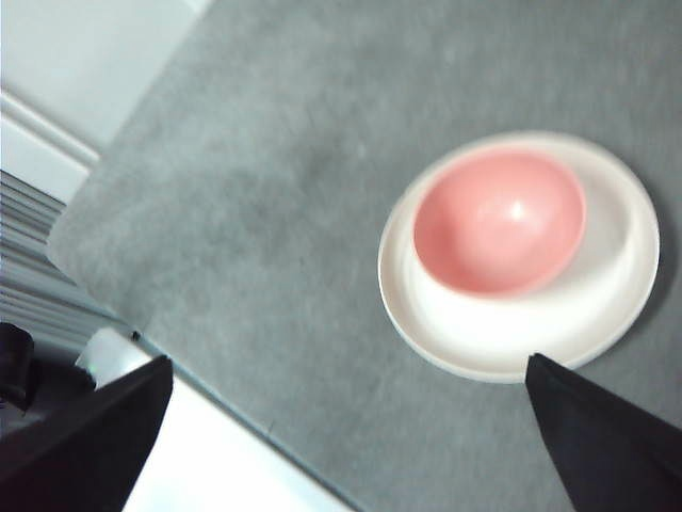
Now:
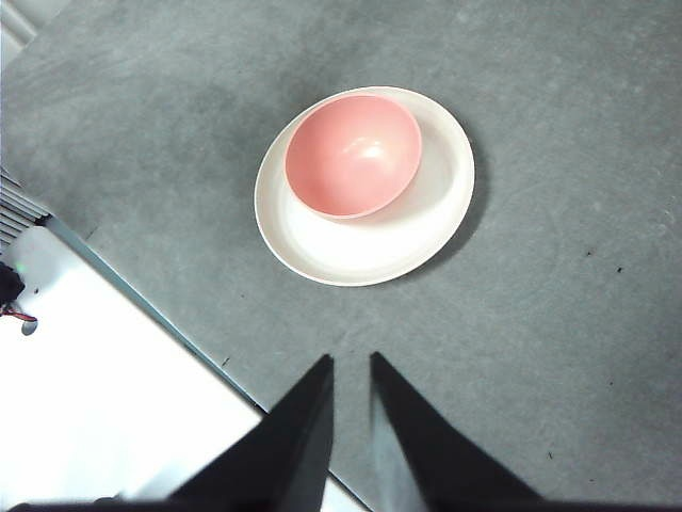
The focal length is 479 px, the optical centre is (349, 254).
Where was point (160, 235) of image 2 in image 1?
[203, 314]
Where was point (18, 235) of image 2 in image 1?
[90, 337]
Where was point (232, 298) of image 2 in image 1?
[270, 362]
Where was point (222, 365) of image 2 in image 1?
[268, 430]
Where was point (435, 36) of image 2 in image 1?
[425, 78]
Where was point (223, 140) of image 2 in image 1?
[249, 217]
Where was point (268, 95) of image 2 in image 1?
[283, 168]
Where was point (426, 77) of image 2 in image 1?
[422, 116]
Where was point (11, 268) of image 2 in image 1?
[84, 369]
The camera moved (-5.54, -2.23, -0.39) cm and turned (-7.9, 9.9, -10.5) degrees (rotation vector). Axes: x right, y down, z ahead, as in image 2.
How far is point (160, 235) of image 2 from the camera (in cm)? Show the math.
Same point in image 1: (203, 314)
Lens distortion: small
Without the rotation = (203, 314) rotated by (7.9, -9.9, 10.5) degrees = (105, 212)
Disparity in x = 105 - 160 = -55 px
Pixels from centre = 105 - 349 = -244 px
Depth = (focal length × move right - pixels from centre × move ahead) / disparity = (479 × (-5.54) - (-244) × (-0.39)) / (-55) = (-2653.66 - 95.16) / (-55) = -2748.82 / (-55) = 50.0 cm
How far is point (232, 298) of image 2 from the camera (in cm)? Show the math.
Same point in image 1: (270, 362)
Lens distortion: small
Without the rotation = (270, 362) rotated by (7.9, -9.9, 10.5) degrees = (171, 274)
Disparity in x = 171 - 232 = -61 px
Pixels from centre = 171 - 349 = -178 px
Depth = (focal length × move right - pixels from centre × move ahead) / disparity = (479 × (-5.54) - (-178) × (-0.39)) / (-61) = (-2653.66 - 69.42) / (-61) = -2723.08 / (-61) = 44.6 cm
